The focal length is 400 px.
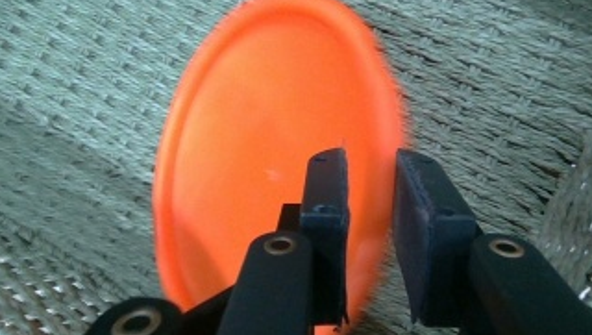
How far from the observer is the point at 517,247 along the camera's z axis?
6.6cm

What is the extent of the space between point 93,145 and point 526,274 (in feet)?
0.766

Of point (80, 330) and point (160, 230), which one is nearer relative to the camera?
point (80, 330)

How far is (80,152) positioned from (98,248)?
56 millimetres

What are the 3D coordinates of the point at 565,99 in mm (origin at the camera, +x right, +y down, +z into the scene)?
(125, -32, 175)

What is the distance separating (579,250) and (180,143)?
0.583ft

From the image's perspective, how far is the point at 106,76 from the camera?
0.240m

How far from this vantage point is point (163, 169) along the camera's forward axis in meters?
0.204

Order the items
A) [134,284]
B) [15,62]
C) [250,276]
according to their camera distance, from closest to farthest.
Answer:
[250,276] < [134,284] < [15,62]

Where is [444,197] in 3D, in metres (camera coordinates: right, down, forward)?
(0.029, 0.006, 0.076)

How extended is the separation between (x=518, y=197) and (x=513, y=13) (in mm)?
89

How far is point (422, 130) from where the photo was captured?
0.191 m

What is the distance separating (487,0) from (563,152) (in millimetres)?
81

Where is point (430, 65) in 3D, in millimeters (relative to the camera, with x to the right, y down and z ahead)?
(67, -50, 193)

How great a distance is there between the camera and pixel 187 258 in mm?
198

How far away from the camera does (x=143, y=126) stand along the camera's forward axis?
0.231 metres

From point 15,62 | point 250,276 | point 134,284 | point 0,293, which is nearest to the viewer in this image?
point 250,276

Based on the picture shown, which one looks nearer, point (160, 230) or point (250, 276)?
point (250, 276)

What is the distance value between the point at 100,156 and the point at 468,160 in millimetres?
197

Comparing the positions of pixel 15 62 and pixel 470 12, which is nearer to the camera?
pixel 470 12

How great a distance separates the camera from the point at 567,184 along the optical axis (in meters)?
0.164

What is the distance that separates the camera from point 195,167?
0.204m

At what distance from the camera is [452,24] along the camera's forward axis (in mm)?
191
